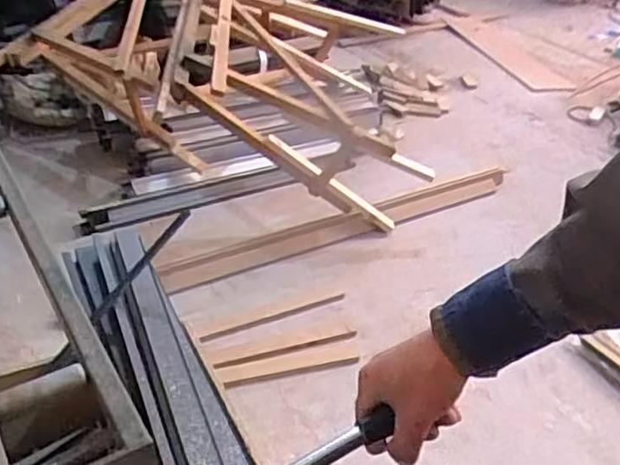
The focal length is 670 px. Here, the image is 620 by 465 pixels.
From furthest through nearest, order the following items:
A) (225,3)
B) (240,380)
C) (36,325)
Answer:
1. (225,3)
2. (36,325)
3. (240,380)

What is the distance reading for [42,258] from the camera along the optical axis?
1.055m

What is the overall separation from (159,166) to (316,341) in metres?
1.074

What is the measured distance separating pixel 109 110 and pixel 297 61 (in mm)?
768

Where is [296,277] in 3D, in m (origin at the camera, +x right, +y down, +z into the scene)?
(-0.044, 0.147, 2.182)

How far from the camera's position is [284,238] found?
232.8 centimetres

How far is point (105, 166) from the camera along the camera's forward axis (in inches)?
106.08

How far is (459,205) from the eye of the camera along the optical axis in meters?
2.629

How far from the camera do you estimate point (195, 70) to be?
2.273 m

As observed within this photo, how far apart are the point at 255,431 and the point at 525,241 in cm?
138.1

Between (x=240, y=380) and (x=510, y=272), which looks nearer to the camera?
(x=510, y=272)

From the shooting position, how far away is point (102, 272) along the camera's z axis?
1459mm

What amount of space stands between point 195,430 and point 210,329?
2.913 ft

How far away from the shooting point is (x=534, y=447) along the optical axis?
1612mm

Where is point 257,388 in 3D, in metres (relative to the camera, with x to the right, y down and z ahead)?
(-0.138, 0.412, 1.773)

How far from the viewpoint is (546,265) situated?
48.4 cm

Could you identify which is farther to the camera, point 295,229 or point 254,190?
point 254,190

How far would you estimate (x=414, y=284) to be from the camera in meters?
2.379

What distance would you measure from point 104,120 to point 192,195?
1.480 ft

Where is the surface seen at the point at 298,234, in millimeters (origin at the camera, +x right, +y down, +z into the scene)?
(-39, 8, 2354)

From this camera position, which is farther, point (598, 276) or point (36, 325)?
point (36, 325)

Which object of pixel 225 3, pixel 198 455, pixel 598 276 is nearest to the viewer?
pixel 598 276

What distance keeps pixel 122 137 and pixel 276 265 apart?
889mm
